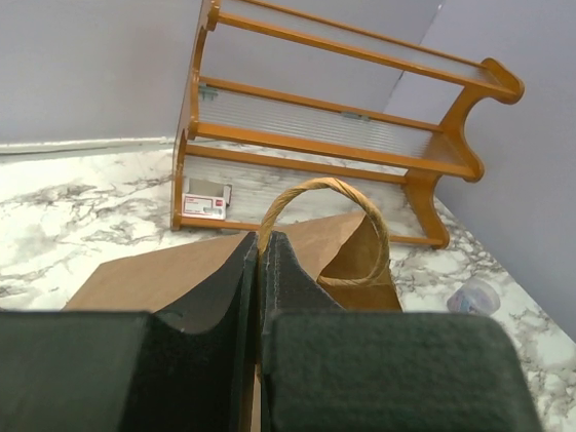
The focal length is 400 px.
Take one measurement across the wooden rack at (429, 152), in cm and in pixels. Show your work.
Actual span: about 42.2 cm
Opposite edges: (184, 99), (442, 175)
Apparent span = sqrt((442 - 184)^2 + (175 - 99)^2) = 269 px
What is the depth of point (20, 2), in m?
0.489
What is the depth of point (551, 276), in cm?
75.3
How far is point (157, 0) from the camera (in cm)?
56.7
